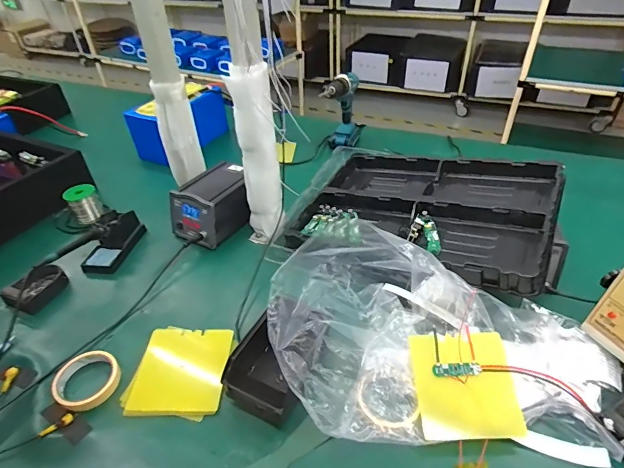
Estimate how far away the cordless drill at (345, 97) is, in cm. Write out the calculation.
Opposite edges: (340, 74), (343, 146)
Real size ≈ 21.0 cm
Size in the image = √((343 − 340)² + (146 − 74)²) = 72 px
Focal length ≈ 400 px
Depth = focal length × real size ÷ size in the image = 400 × 21.0 ÷ 72 = 116.7 cm
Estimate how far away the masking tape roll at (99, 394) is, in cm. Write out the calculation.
Opposite edges: (52, 381), (119, 381)
Real size ≈ 10.2 cm
Size in the image = 119 − 52 = 67 px
Depth = focal length × real size ÷ size in the image = 400 × 10.2 ÷ 67 = 60.9 cm
